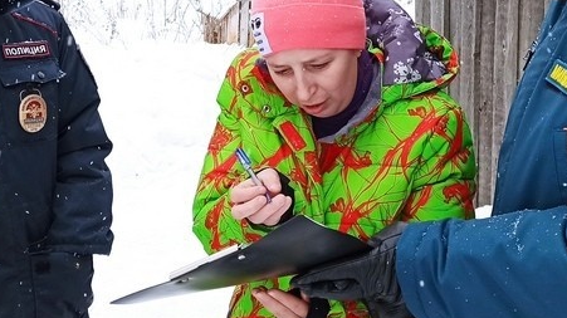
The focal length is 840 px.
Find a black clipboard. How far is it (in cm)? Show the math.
Position in the image: (258, 260)
Edges: (112, 303), (366, 243)
Size in the image = sqrt((366 - 112)**2 + (303 - 243)**2) = 261 px
Physical size ~ 36.2 cm
Depth = focal length * physical size / size in the image = 840 * 36.2 / 261 = 116.5 cm
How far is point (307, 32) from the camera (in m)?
1.423
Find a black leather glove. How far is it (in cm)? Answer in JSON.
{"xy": [377, 297], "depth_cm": 116.0}
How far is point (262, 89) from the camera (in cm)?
146.4
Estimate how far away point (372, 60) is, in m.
1.508
